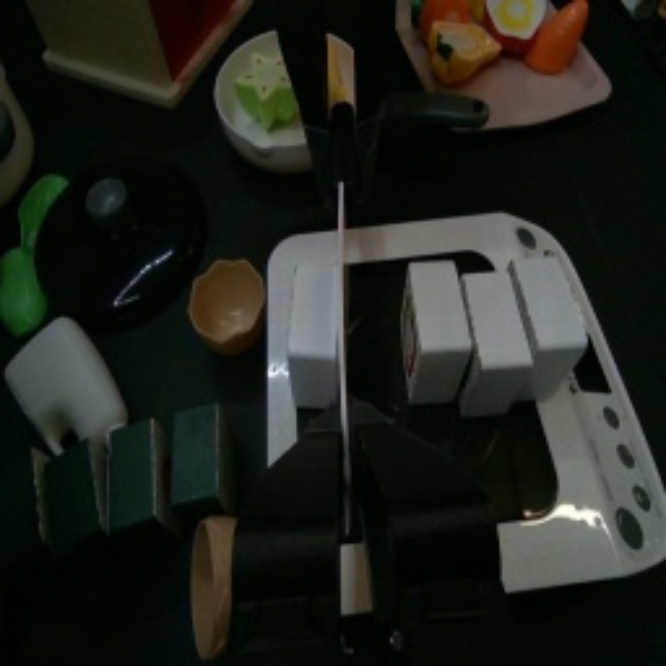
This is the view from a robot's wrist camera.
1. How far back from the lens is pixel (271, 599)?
0.069 m.
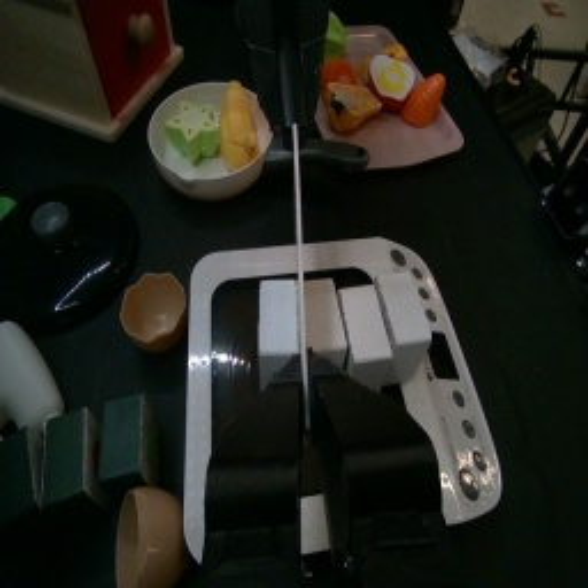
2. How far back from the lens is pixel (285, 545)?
0.069 m.
